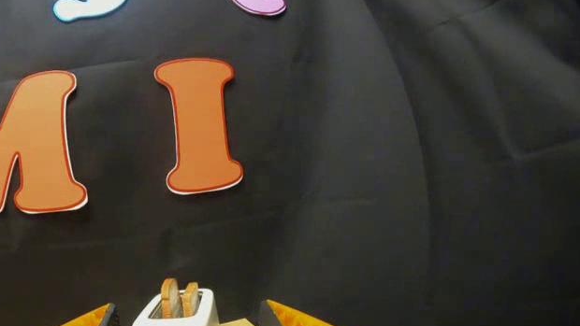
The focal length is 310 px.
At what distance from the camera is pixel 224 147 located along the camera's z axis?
549 mm

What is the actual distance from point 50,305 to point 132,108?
0.464 meters

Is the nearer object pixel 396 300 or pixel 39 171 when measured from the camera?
pixel 39 171

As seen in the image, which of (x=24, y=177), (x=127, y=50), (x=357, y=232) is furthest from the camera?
(x=357, y=232)

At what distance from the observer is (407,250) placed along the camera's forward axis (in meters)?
0.744

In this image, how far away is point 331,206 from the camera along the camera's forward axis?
655mm

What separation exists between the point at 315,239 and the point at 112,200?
16.73 inches

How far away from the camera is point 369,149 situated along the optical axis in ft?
2.326

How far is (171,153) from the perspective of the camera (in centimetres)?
50.1

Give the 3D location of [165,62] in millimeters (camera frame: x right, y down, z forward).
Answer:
(-225, -225, 513)

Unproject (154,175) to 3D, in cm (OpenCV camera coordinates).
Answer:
(-23.3, 2.4, 48.4)

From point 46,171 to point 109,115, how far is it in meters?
0.163

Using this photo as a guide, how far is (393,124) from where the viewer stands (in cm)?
75.5

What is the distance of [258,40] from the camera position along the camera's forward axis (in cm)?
62.4

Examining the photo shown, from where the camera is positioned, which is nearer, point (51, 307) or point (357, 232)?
point (51, 307)

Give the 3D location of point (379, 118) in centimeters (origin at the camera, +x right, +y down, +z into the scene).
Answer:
(23.2, -12.4, 73.2)

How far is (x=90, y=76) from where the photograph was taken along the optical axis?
17.37 inches

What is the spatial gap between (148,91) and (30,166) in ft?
0.880

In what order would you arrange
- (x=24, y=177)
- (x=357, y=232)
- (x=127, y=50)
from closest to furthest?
1. (x=24, y=177)
2. (x=127, y=50)
3. (x=357, y=232)

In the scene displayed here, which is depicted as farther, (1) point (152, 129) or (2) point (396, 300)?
(2) point (396, 300)

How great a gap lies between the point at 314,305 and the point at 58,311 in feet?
1.847

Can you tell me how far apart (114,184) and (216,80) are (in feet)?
0.971

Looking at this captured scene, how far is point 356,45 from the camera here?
741 millimetres
